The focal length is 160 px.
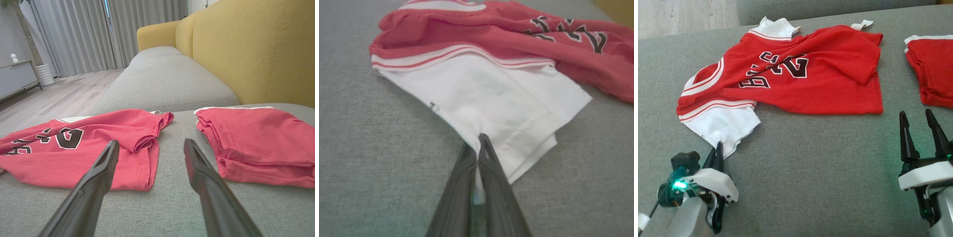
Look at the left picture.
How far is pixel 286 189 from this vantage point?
0.177 m

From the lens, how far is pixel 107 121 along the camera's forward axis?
33.6 centimetres

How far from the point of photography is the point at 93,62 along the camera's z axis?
11.625ft

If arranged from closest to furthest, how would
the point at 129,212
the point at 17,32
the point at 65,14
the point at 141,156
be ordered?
the point at 129,212, the point at 141,156, the point at 17,32, the point at 65,14

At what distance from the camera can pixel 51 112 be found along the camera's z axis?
1.620 meters

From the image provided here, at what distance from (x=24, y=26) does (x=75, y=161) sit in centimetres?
354.0

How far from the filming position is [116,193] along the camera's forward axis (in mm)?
188

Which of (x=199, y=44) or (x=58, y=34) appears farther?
(x=58, y=34)

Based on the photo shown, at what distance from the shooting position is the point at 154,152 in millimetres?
248

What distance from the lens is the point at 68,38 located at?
333.4cm

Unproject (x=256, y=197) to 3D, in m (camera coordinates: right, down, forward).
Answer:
(0.107, 0.086, 0.171)

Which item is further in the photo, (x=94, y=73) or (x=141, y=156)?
(x=94, y=73)

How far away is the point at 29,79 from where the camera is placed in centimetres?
242.7

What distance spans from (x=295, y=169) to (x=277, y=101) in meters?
0.400

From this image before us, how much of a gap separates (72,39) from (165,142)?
391.7 centimetres

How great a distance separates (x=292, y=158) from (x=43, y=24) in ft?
14.216

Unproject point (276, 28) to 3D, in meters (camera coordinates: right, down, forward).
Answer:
(0.309, -0.232, 0.441)

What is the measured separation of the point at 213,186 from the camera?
2.84 inches

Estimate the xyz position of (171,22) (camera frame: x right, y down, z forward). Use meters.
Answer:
(0.211, -1.431, 2.534)

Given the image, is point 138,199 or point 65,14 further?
point 65,14

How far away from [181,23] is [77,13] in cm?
238.0

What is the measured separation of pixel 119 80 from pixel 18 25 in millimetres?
3227

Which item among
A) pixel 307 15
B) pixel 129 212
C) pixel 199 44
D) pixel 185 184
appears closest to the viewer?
pixel 129 212
